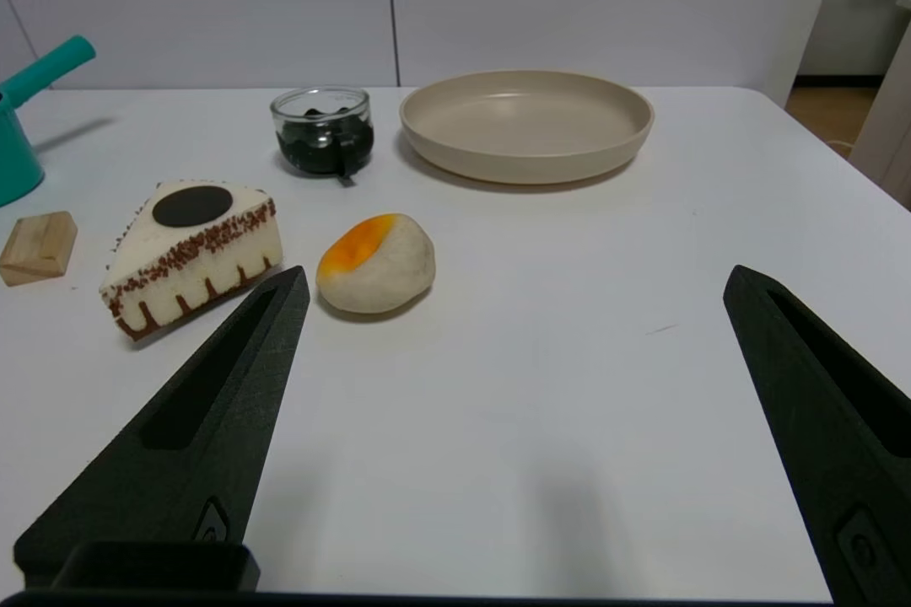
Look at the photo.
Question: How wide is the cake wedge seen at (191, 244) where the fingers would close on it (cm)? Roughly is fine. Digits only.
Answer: 9

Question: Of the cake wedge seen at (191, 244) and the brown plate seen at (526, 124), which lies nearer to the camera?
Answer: cake wedge

